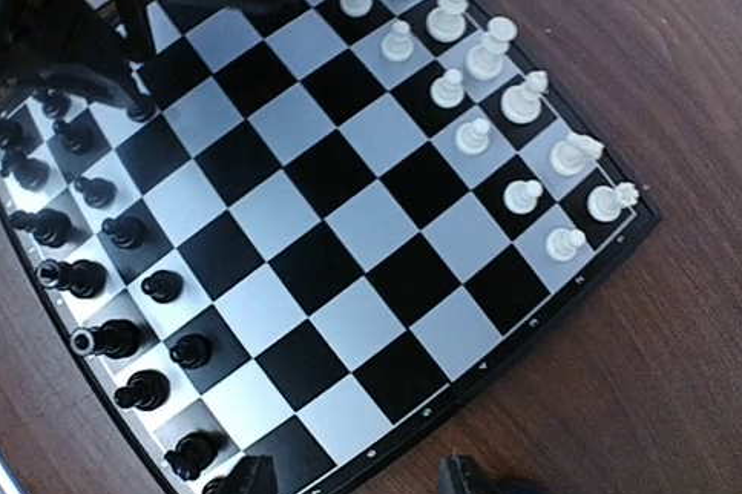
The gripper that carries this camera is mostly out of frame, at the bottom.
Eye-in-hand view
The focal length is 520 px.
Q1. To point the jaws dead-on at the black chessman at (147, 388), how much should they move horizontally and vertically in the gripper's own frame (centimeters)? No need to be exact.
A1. left 9, down 8

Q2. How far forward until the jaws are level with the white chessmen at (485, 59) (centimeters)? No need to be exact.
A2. 19

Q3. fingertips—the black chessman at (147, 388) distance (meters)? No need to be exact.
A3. 0.16

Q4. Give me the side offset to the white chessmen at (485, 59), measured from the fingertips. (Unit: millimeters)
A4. right 65

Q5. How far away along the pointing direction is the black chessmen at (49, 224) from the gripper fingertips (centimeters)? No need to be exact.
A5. 14

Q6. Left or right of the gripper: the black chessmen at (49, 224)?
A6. left

